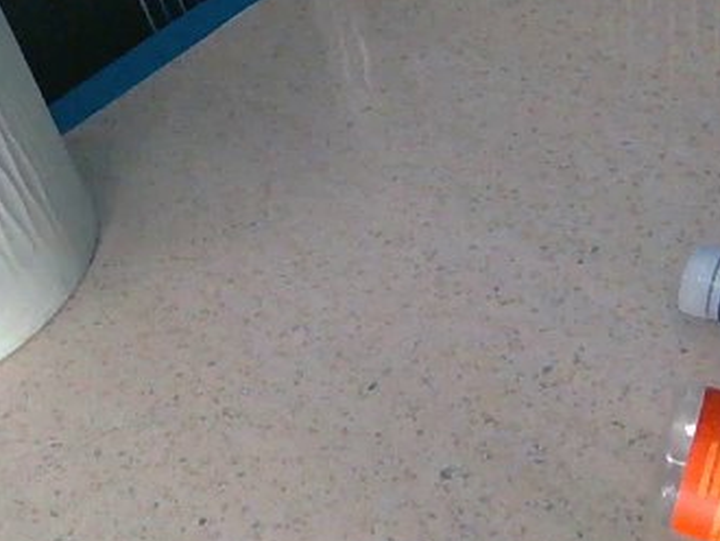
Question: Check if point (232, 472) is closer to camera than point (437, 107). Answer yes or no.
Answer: yes

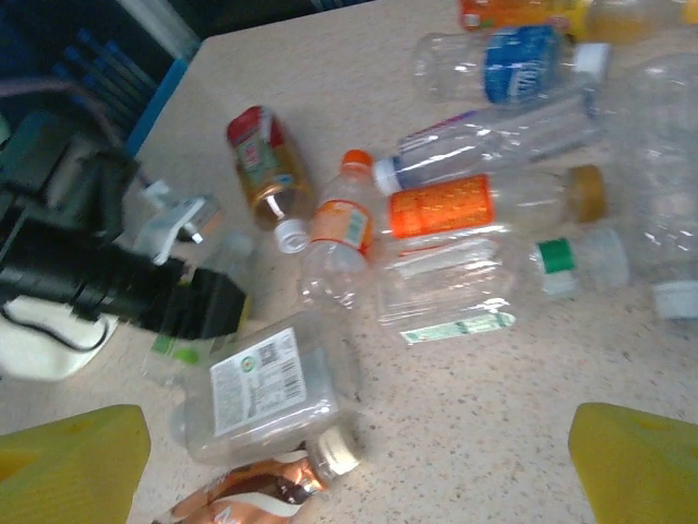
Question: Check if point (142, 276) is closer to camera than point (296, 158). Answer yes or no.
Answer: yes

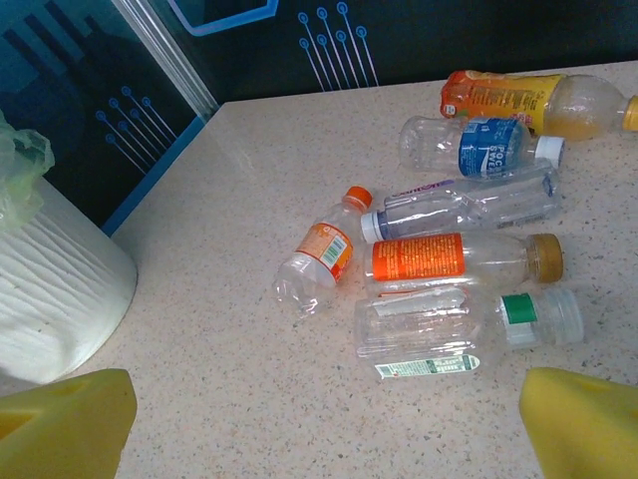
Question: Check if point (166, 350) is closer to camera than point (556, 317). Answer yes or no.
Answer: no

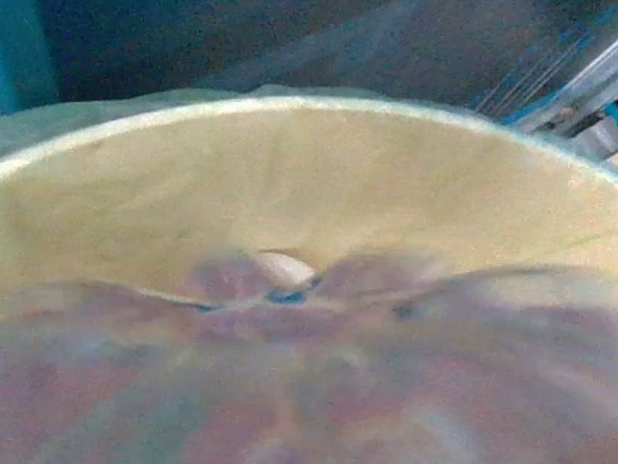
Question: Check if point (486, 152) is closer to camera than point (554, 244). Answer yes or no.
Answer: yes

